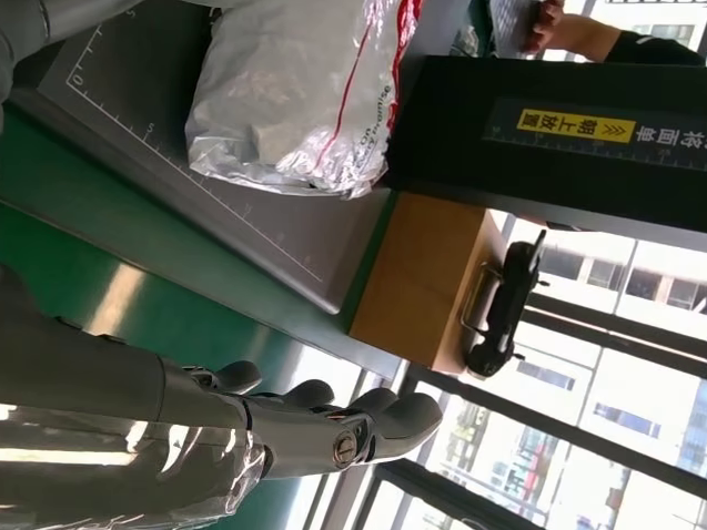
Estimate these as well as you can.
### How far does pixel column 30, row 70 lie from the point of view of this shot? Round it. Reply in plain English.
From the lens, pixel column 30, row 70 is about 20 centimetres away.

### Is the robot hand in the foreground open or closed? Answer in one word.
Open

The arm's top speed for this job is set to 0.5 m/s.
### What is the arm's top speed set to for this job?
The arm's top speed is set to 0.5 m/s.

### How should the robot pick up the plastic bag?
Grip it gently but securely so the thin plastic doesn't tear or slip.

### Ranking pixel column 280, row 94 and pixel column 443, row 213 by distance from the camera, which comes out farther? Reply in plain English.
Of pixel column 280, row 94 and pixel column 443, row 213, the one sitting further away is pixel column 443, row 213.

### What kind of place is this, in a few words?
An indoor workstation beside large windows

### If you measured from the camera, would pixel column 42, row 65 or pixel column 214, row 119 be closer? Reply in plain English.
Between pixel column 42, row 65 and pixel column 214, row 119, the one that comes first in depth is pixel column 42, row 65.

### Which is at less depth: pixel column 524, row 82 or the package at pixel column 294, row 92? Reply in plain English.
Comparing how far pixel column 524, row 82 and the package at pixel column 294, row 92 are from the camera, the nearer is the package at pixel column 294, row 92.

